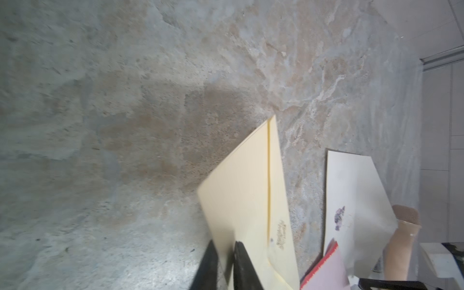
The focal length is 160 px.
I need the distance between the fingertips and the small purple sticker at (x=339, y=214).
Roughly 268 mm.
